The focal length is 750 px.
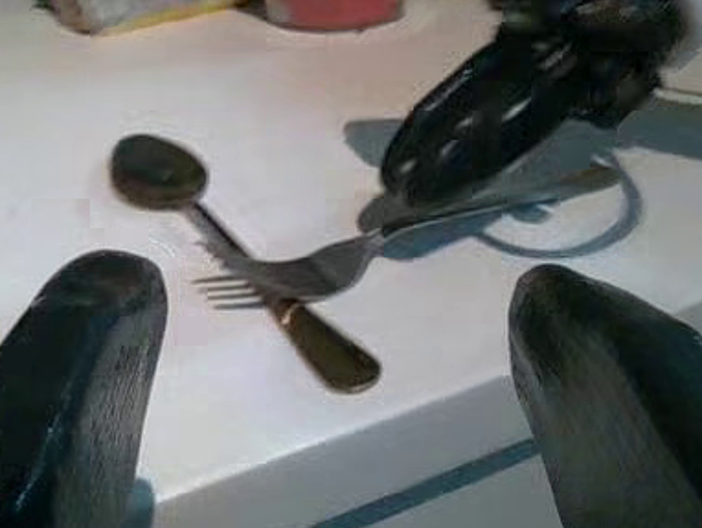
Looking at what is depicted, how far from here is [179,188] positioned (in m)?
0.31

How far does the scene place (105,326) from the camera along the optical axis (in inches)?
3.06

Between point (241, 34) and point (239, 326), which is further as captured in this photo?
point (241, 34)

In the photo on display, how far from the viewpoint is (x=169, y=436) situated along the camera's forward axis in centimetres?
21.1

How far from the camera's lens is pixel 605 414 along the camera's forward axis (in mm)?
81

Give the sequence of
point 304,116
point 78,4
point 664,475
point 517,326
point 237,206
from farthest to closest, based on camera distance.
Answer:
1. point 78,4
2. point 304,116
3. point 237,206
4. point 517,326
5. point 664,475

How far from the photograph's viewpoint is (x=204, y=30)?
1.725ft

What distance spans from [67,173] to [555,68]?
0.734 feet

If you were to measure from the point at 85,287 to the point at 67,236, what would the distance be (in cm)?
22.9

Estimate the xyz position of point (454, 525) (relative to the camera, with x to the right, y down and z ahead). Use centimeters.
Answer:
(3.8, 9.8, 28.9)

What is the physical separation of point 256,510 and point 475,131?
0.14 meters

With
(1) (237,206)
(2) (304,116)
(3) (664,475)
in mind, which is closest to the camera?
(3) (664,475)

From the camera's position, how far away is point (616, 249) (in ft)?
0.93

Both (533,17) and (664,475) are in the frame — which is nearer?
(664,475)

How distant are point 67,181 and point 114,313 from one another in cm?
28.1

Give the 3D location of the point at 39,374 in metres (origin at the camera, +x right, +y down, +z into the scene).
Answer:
(-0.030, 0.011, 0.069)

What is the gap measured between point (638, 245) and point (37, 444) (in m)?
0.26

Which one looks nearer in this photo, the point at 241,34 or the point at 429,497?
the point at 429,497

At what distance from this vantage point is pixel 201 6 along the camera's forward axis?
0.56m

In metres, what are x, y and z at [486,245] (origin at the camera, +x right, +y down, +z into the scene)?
(0.050, -0.007, 0.286)

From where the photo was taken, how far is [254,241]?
291mm

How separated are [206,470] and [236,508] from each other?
0.056ft

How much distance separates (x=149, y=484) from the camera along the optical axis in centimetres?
19.8
